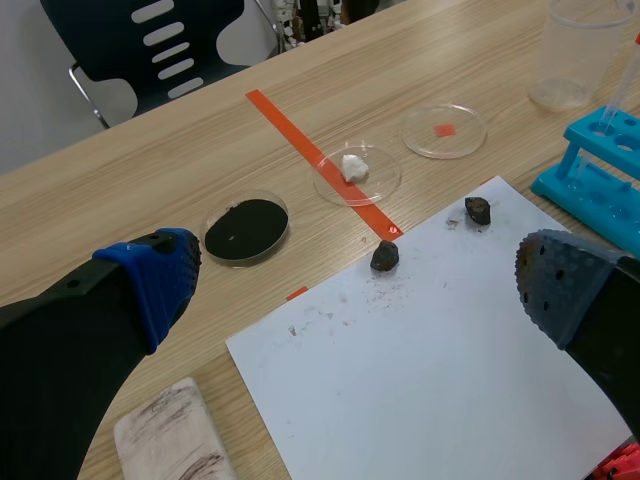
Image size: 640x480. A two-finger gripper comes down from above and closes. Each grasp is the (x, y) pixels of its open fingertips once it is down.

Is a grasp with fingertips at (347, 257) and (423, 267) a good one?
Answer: Yes

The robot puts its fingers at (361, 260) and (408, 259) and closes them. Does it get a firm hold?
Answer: Yes

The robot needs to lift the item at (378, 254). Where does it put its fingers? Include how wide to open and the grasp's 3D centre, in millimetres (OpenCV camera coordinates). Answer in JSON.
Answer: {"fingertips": [[359, 260], [410, 259]], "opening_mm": 44, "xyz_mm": [53, 11, 343]}

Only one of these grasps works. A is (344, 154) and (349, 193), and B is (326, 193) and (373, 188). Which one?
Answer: A

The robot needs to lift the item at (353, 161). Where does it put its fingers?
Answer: [[332, 174], [377, 169]]

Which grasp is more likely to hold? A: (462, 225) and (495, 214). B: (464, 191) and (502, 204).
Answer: A

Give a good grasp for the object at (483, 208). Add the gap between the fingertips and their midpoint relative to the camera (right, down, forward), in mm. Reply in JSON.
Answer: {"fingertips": [[455, 220], [495, 209]], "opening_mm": 40, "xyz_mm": [139, -30, 360]}

